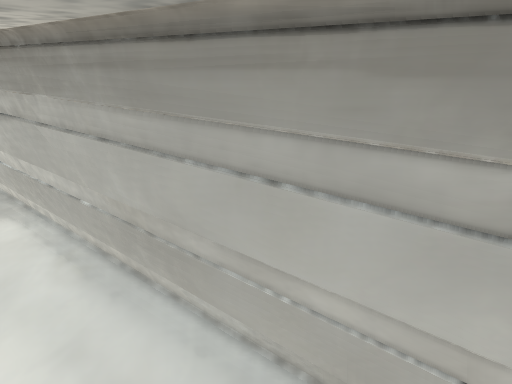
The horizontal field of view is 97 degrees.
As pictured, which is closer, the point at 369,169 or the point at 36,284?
the point at 369,169

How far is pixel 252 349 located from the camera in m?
0.666

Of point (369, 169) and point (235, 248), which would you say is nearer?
point (369, 169)

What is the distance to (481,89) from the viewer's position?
0.200 meters

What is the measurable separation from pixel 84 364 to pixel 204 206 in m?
0.614

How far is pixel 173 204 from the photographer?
0.530m

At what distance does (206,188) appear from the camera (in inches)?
17.52

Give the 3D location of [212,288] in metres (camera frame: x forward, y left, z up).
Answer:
(0.629, 0.121, -0.269)

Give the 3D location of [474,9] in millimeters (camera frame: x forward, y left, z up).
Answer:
(186, -180, 150)

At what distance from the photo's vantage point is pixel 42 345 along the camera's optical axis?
0.682 m

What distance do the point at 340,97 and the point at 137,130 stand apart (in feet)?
1.361

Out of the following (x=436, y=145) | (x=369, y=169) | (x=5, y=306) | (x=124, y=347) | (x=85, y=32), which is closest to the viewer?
(x=436, y=145)

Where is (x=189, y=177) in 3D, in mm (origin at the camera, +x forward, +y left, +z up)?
(455, 134, 29)

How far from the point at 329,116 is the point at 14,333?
3.596ft

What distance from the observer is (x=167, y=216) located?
0.569 meters

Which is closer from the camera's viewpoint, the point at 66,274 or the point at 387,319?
the point at 387,319

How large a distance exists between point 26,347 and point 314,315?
862 millimetres

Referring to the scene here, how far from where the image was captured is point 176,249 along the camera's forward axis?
629mm

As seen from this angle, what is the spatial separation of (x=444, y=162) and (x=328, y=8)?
0.203 m

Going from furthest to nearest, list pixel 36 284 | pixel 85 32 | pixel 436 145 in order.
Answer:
pixel 36 284
pixel 85 32
pixel 436 145

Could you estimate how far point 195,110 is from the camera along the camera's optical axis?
36.9cm

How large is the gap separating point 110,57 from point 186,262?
0.500 metres

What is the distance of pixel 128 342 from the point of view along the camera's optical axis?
687 mm
